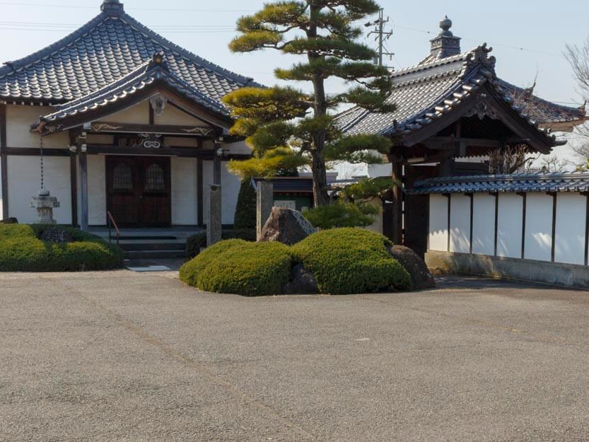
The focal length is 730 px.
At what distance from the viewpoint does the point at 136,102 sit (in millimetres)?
18685

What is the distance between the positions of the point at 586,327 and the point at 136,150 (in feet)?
44.2

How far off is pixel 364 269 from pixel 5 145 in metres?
12.1

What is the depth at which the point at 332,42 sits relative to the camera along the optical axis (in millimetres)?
14375

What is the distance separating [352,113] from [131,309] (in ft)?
41.4

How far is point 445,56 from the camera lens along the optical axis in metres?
21.8

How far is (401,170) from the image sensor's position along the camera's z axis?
1741 cm

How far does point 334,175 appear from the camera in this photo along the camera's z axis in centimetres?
3477

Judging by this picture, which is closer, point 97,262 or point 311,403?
point 311,403

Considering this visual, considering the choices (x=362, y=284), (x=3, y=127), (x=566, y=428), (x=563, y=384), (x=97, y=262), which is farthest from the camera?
(x=3, y=127)

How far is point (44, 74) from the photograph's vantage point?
70.4 feet

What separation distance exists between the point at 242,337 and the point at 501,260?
26.9 feet

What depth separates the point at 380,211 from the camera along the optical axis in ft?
50.9

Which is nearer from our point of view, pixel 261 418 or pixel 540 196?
pixel 261 418

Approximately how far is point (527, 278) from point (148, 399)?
33.2ft

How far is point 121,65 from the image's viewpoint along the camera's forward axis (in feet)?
76.2

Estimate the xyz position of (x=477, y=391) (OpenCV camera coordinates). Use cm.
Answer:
(149, 139, 582)

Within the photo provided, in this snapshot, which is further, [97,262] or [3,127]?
[3,127]

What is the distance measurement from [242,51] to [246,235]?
17.5 feet

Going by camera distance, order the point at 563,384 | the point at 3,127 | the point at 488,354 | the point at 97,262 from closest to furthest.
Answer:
the point at 563,384 → the point at 488,354 → the point at 97,262 → the point at 3,127

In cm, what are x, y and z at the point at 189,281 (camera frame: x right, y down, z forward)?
(-184, 106, 1295)

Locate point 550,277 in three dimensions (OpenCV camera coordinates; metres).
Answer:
(4.86, 1.07, 13.54)

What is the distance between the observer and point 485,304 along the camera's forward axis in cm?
1076
